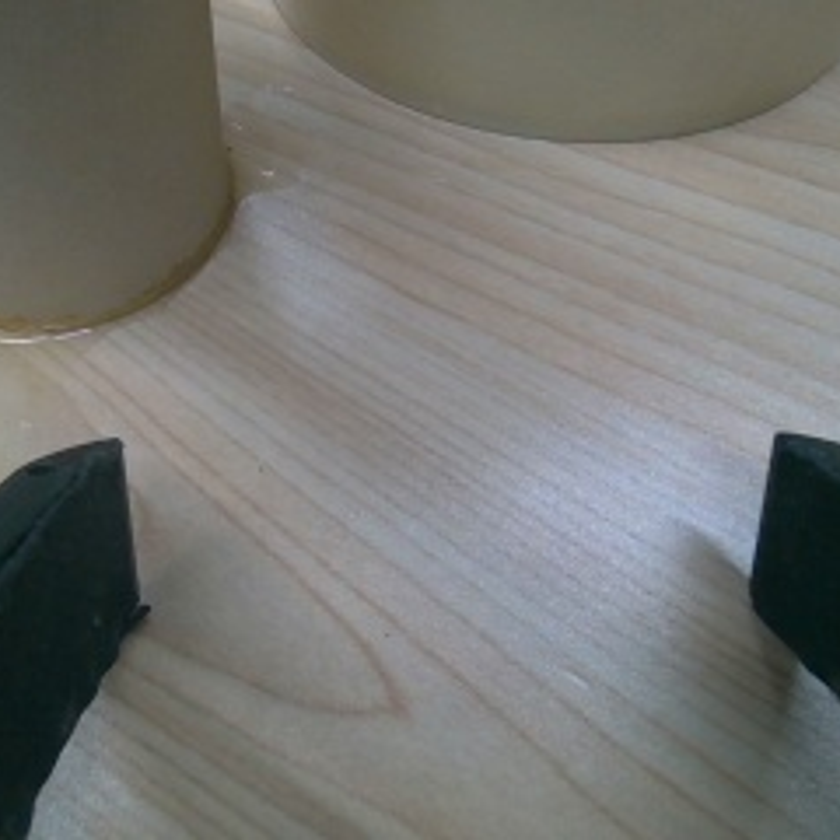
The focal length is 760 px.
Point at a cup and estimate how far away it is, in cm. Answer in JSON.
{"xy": [565, 68], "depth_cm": 12.9}
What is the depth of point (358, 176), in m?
0.138
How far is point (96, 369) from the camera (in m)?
0.118
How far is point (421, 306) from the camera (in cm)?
12.4
